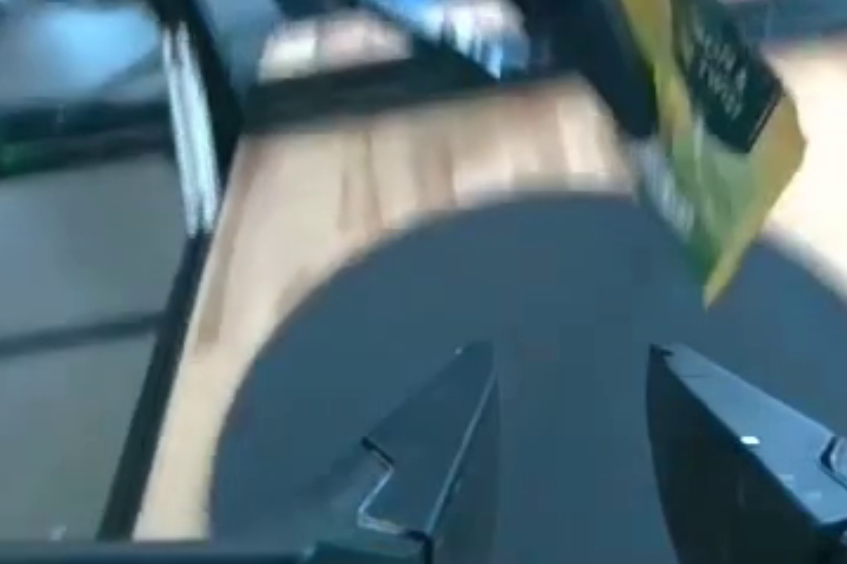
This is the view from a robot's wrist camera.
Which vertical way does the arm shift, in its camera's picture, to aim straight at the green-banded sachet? up
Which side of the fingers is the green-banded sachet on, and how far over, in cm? 3.4 right
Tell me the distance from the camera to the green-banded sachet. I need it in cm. 16.8
